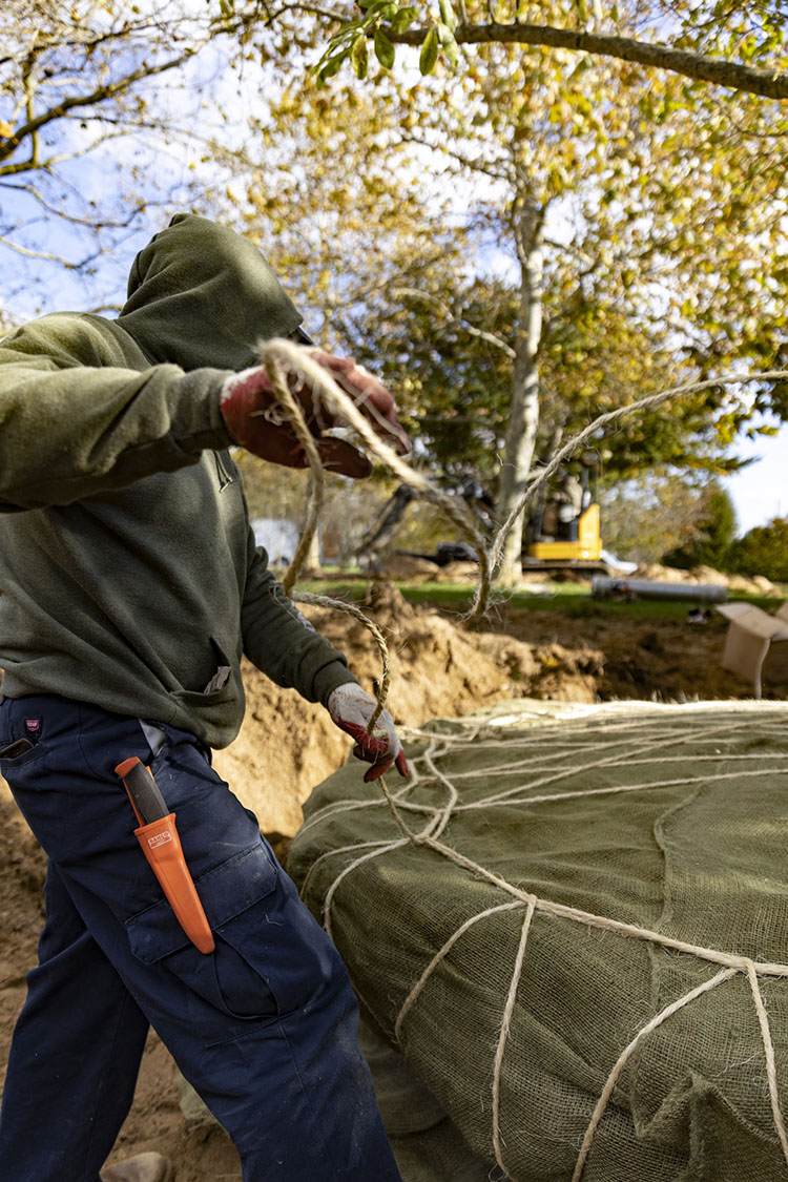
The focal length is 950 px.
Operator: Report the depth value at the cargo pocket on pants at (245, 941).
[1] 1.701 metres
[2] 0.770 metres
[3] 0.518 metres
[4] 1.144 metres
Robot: 4
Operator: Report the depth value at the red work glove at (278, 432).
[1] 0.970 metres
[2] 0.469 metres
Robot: 1
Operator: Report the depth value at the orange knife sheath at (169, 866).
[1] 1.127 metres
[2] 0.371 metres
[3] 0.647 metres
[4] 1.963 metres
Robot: 1
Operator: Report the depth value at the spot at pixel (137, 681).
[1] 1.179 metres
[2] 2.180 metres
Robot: 1
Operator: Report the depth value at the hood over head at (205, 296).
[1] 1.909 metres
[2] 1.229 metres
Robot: 2
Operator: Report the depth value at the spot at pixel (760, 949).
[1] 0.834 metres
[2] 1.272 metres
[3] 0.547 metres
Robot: 2
